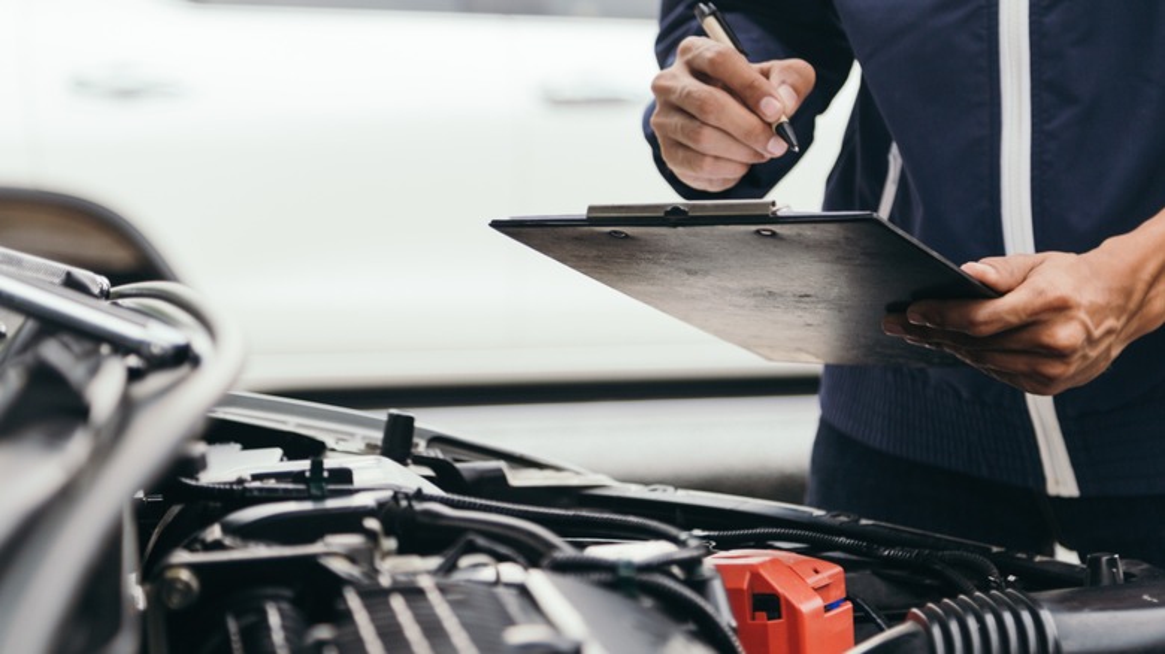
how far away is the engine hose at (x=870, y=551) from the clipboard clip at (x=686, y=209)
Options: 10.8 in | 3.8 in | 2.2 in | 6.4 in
10.8 in
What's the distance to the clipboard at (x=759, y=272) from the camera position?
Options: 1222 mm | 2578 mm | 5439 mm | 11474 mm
1222 mm
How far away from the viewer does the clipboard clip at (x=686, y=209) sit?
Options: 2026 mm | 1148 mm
1148 mm
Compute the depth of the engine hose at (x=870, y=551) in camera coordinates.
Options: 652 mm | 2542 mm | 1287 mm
1287 mm
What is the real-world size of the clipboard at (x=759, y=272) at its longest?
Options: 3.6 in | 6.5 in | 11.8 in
11.8 in
